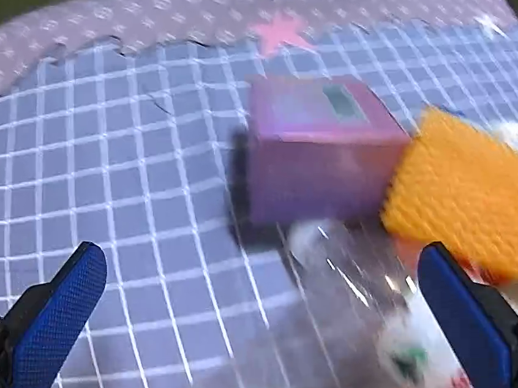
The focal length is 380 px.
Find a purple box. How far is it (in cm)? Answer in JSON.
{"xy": [323, 142], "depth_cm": 17.6}
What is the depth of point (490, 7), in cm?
39.2
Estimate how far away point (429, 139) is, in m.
0.169
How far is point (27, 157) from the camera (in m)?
0.237
